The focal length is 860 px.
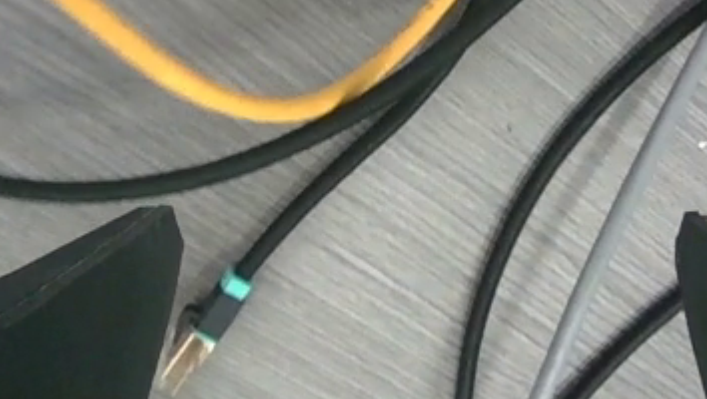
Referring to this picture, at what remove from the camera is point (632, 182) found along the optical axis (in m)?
0.258

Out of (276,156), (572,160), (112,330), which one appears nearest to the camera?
(112,330)

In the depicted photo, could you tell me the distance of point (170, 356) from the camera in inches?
11.06

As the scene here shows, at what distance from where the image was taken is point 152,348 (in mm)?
143

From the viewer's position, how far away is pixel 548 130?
26.5cm

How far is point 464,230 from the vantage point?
0.277m

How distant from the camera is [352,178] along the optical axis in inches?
10.61

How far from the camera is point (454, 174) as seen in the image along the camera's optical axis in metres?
0.270

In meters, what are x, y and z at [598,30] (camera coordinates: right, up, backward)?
(0.074, 0.051, -0.253)

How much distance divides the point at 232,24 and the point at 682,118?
0.142 meters

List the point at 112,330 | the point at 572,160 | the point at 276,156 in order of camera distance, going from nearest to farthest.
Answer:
1. the point at 112,330
2. the point at 276,156
3. the point at 572,160

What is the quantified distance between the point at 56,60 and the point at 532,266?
0.159m

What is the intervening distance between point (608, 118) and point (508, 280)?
63 mm

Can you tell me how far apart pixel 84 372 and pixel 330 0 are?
0.513 feet

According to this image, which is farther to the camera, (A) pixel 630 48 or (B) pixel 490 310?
(B) pixel 490 310

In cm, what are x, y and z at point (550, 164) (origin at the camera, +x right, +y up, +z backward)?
(6.2, 1.1, -26.5)

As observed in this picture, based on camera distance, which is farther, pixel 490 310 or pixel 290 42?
pixel 490 310

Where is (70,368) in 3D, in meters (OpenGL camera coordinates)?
(-0.034, -0.020, -0.112)

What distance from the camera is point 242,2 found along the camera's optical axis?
0.248 metres

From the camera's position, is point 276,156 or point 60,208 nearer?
point 276,156

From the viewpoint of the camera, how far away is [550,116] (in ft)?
0.863

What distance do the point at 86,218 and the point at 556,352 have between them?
0.483ft

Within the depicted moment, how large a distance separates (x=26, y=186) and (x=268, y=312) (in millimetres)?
83
